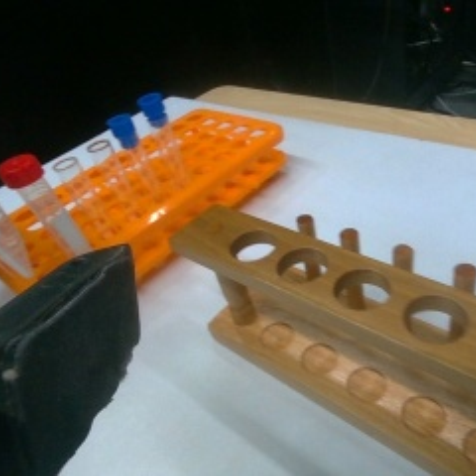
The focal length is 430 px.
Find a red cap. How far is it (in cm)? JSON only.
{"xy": [18, 171], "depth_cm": 23.5}
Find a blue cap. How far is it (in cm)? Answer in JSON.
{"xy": [119, 123], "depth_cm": 28.1}
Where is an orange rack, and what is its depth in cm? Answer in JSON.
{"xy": [231, 157], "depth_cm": 36.0}
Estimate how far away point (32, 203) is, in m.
0.248
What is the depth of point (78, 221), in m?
0.320
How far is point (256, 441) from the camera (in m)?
0.219
